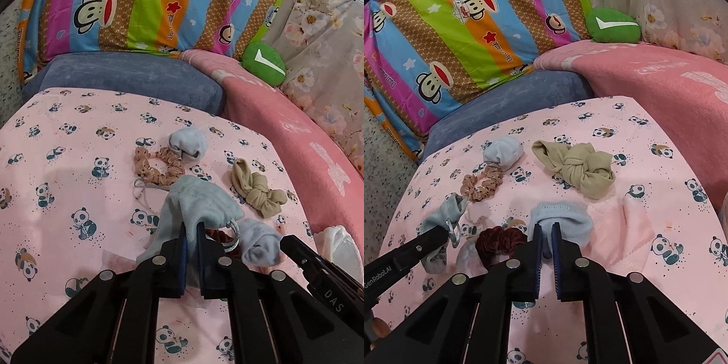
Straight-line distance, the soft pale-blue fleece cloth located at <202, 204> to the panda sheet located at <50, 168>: 211 millimetres.
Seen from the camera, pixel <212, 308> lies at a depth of 147 millimetres.
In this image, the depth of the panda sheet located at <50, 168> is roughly 186 millimetres.
